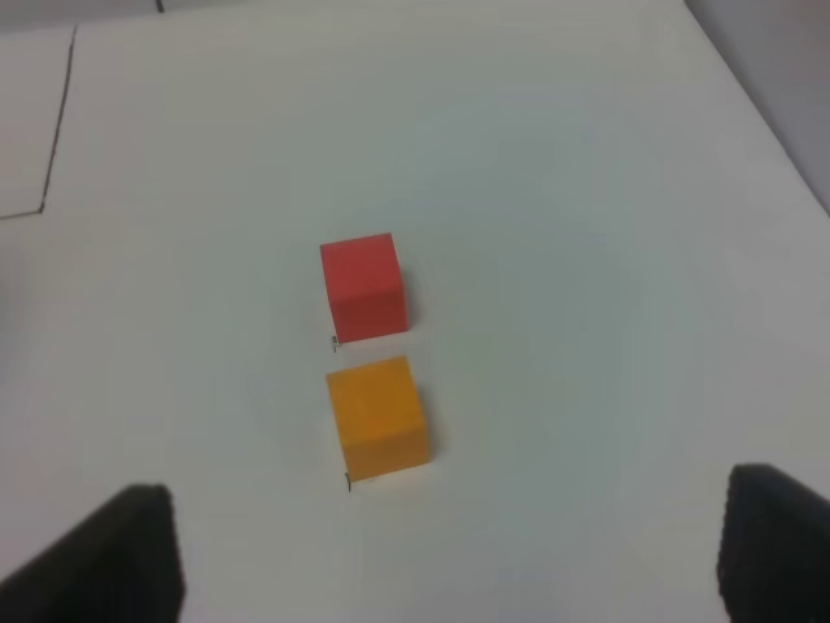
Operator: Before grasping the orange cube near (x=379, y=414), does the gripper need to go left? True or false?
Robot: true
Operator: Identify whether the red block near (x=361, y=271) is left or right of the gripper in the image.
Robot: left
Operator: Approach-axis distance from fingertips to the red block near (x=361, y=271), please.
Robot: 30 centimetres
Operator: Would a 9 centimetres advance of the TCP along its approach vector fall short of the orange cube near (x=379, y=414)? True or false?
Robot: true
